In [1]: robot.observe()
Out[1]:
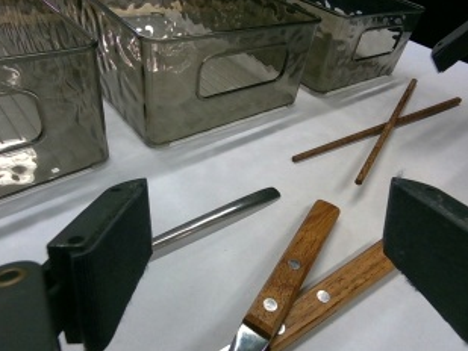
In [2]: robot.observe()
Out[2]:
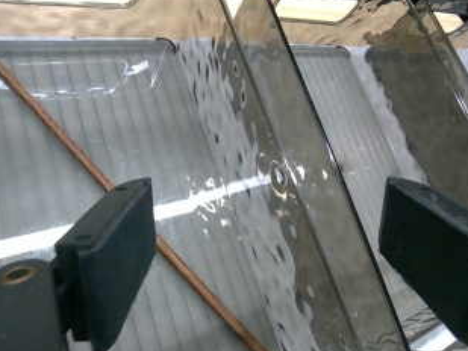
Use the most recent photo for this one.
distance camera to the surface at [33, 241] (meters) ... 0.177
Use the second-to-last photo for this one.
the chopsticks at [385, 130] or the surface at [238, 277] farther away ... chopsticks at [385, 130]
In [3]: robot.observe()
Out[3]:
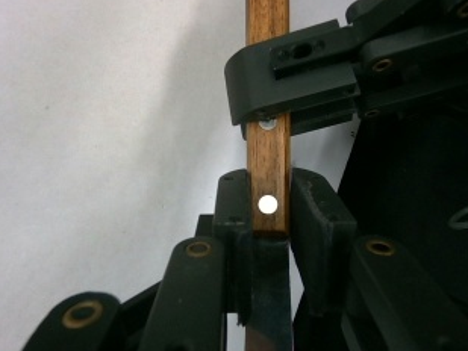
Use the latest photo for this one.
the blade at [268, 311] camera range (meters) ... 0.087
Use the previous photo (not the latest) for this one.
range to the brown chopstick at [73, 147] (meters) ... 0.199
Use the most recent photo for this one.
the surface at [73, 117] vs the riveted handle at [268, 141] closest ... riveted handle at [268, 141]
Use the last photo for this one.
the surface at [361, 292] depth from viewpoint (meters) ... 0.065
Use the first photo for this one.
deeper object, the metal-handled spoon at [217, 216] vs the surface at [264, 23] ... surface at [264, 23]
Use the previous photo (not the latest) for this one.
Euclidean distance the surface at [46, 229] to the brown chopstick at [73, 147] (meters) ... 0.050
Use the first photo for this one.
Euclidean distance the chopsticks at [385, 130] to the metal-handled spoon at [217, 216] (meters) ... 0.178
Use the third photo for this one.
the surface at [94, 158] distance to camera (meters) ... 0.151
